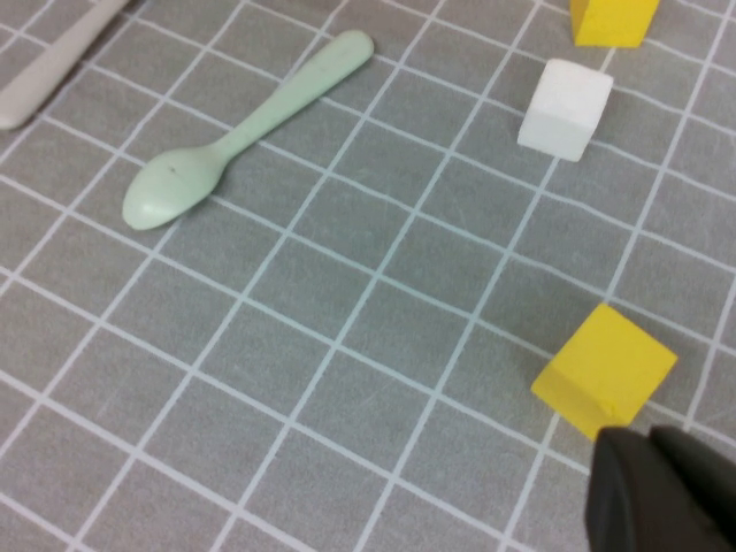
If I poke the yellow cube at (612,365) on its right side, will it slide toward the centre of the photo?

yes

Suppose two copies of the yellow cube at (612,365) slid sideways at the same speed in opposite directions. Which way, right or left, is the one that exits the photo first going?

right

